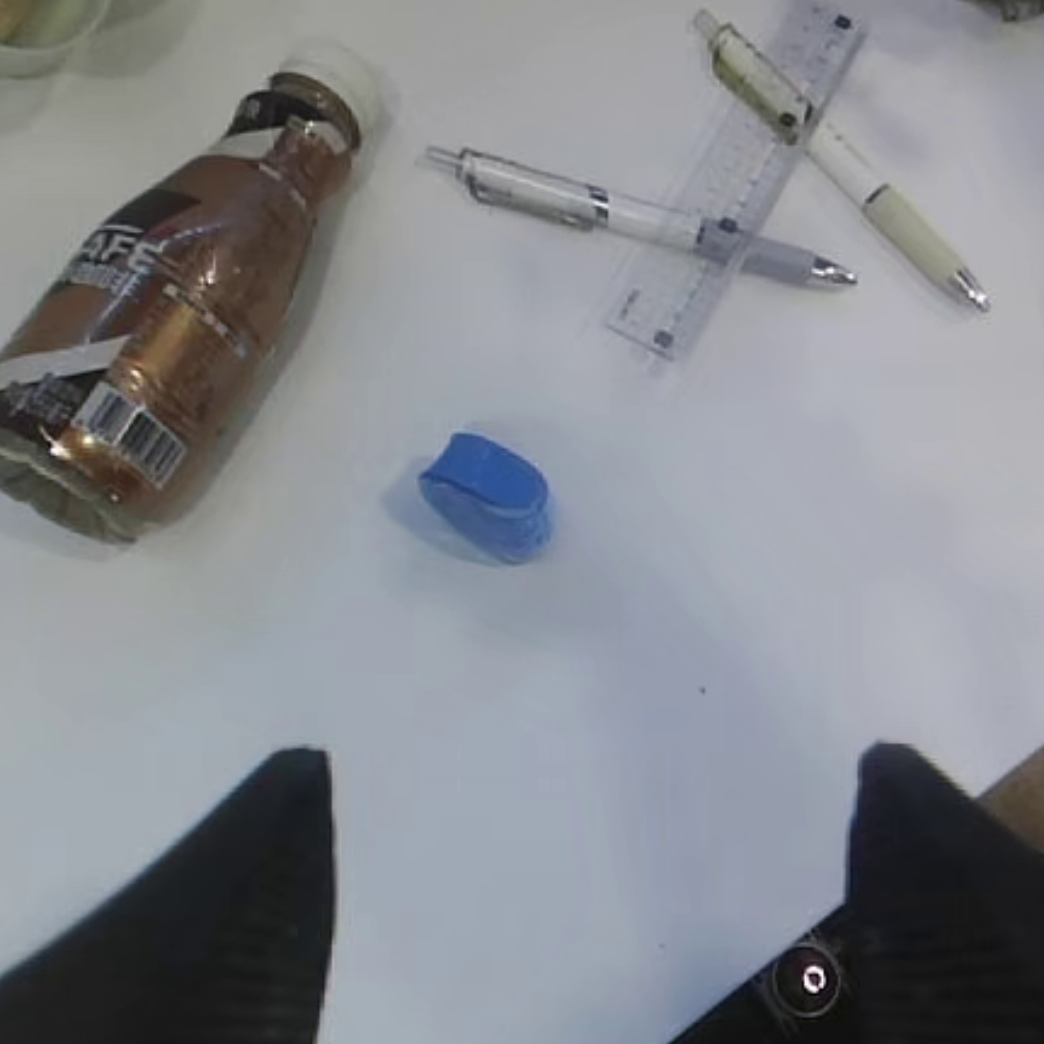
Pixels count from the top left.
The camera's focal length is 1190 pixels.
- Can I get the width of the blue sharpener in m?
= 0.043
